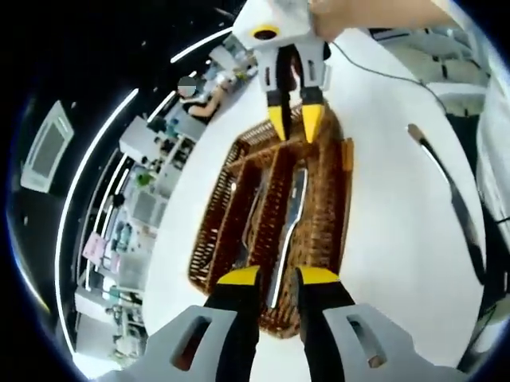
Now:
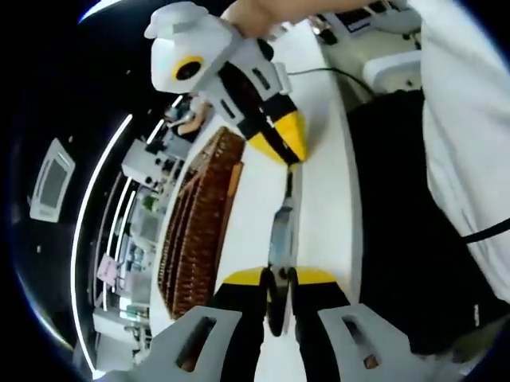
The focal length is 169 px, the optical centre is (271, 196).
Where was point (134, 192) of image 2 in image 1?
[127, 170]
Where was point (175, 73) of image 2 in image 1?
moved
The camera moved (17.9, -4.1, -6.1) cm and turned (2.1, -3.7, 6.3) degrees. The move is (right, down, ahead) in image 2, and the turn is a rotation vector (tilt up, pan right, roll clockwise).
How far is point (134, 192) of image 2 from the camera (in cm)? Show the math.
Match in image 1: (127, 170)
Lens distortion: too large to triangulate
Depth by eye: about 314.4 cm
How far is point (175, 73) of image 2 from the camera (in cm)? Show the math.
Match in image 1: it moved, so can't triangulate
Depth by eye: about 8.8 cm
